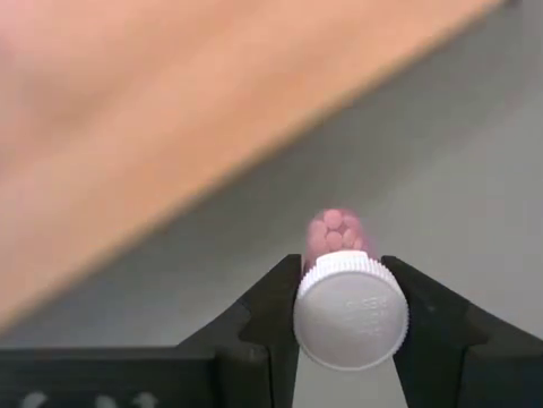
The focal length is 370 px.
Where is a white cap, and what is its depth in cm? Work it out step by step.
Pixel: (352, 306)
Endpoints: (351, 251), (351, 370)
Size in the image = 370 − 251 = 119 px
Actual size ≈ 2.6 cm
Distance = focal length × actual size ÷ size in the image = 370 × 2.6 ÷ 119 = 8.1 cm
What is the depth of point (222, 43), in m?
0.163
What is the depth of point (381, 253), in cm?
23.5
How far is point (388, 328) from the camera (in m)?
0.080
